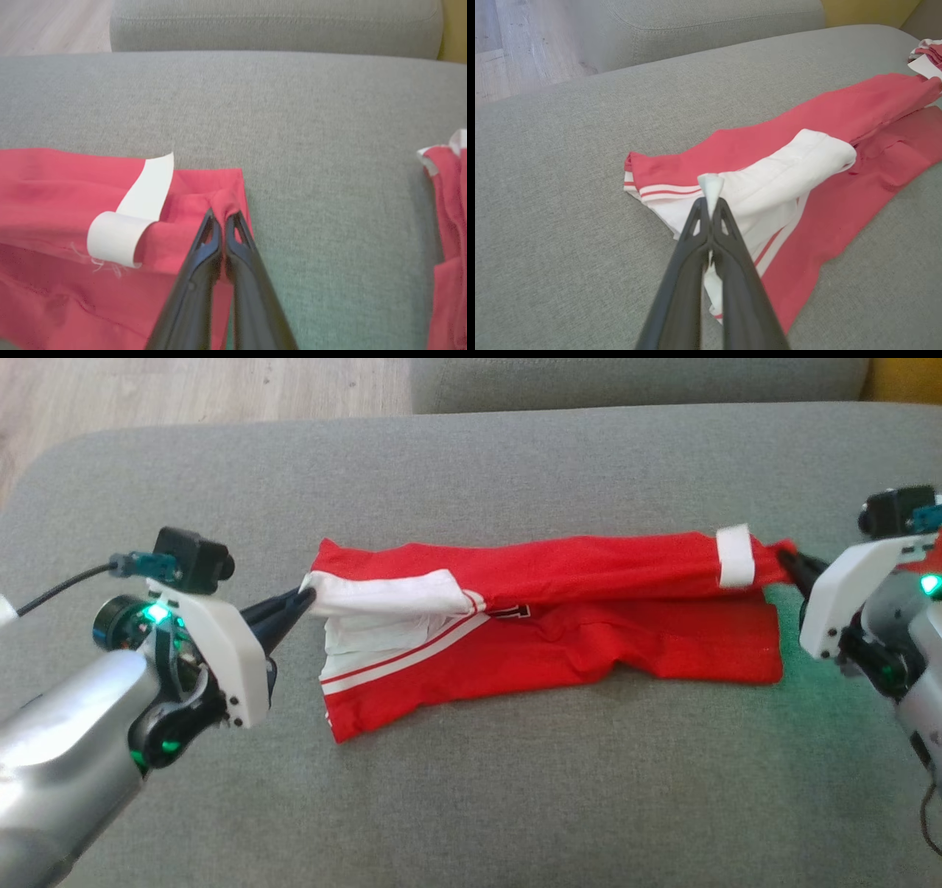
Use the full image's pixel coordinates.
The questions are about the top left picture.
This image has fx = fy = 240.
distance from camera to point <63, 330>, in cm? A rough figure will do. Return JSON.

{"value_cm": 12}

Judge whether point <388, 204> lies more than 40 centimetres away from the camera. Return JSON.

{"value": false}

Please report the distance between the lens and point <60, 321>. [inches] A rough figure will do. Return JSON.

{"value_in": 5}

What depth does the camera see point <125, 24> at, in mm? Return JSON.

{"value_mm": 406}

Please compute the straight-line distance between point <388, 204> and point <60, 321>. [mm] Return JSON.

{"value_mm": 224}

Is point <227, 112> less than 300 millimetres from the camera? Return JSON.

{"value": true}

